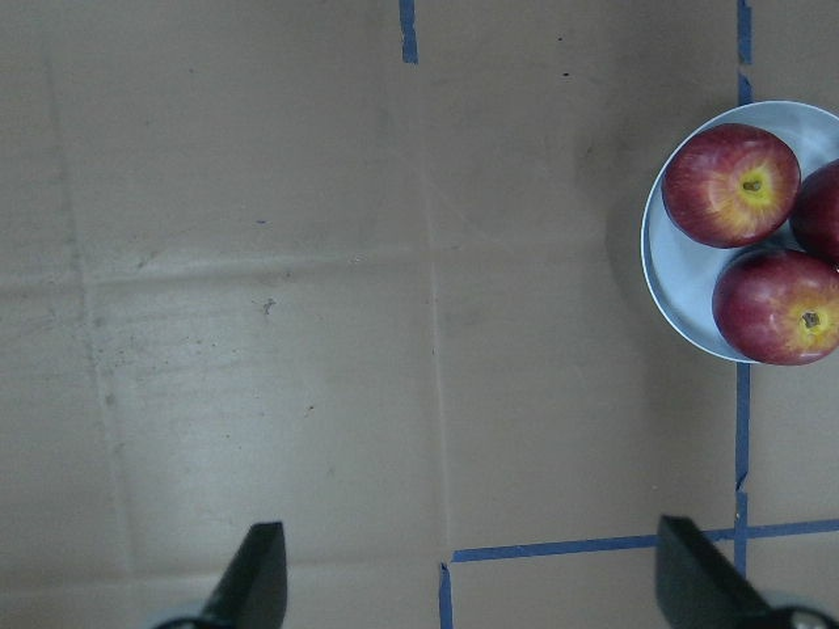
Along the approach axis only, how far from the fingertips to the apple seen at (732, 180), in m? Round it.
0.22 metres
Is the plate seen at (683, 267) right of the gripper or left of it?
right
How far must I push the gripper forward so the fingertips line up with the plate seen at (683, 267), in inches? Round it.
11 inches
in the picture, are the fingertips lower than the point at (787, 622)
no
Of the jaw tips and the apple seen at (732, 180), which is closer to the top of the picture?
the apple seen at (732, 180)
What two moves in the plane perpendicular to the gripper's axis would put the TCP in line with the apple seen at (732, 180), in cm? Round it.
right 18 centimetres and up 12 centimetres
